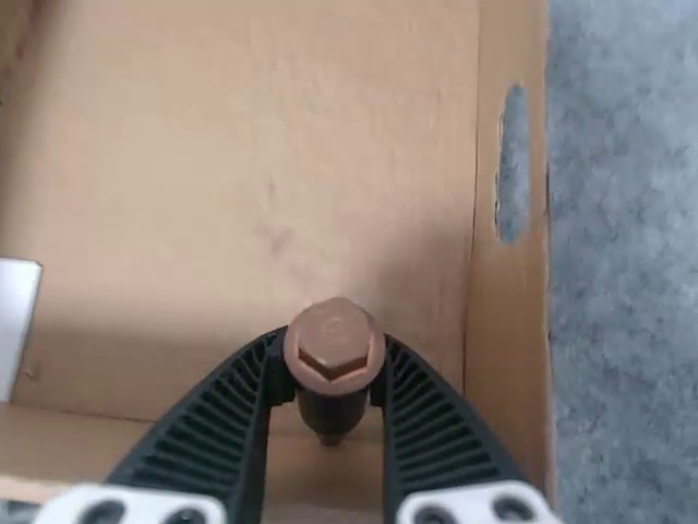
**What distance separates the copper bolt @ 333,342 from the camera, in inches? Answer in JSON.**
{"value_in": 4.2}

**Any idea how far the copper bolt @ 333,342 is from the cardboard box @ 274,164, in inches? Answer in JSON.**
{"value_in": 4.0}

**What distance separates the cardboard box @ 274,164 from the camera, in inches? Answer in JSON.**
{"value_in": 7.4}

